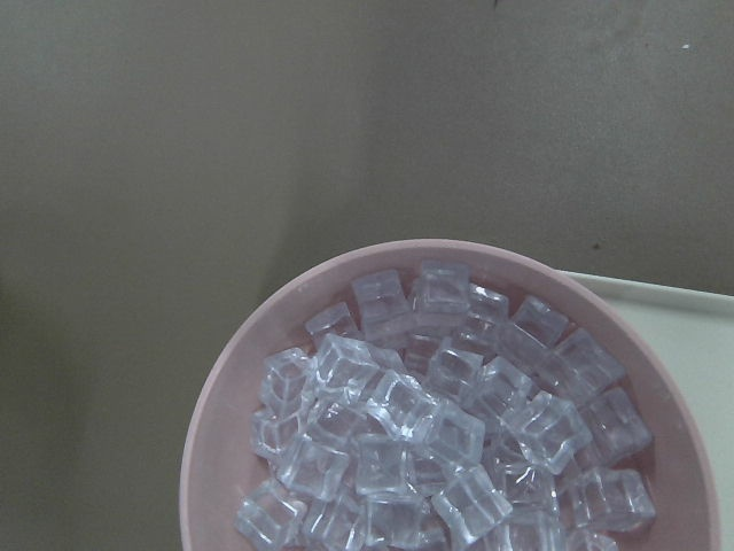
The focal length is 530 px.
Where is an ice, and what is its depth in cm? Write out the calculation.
Position in the image: (548, 429)
Endpoints: (522, 450), (578, 414)
Size in the image = √((578 - 522)² + (450 - 414)²) = 67 px
True size ≈ 2.8 cm
Depth = focal length · true size / size in the image = 530 · 2.8 / 67 = 22.1 cm
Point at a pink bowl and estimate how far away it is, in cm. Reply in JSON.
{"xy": [220, 470], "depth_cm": 23.7}
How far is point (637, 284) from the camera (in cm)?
28.2
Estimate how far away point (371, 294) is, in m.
0.238
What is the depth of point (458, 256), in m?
0.215
